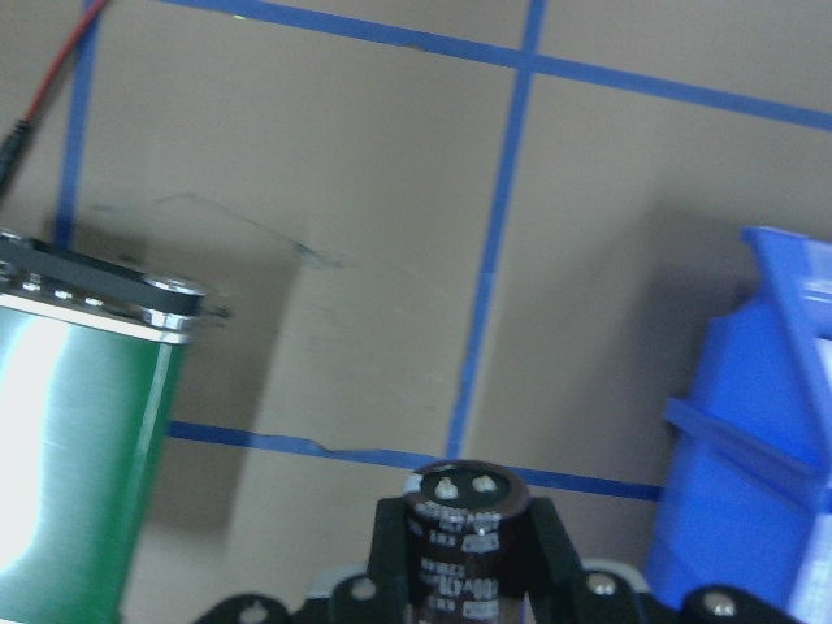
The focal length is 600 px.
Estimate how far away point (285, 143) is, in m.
0.335
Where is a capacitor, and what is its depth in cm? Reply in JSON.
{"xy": [466, 506], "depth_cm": 13.6}
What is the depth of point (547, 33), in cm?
33.8
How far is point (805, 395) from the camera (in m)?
0.272
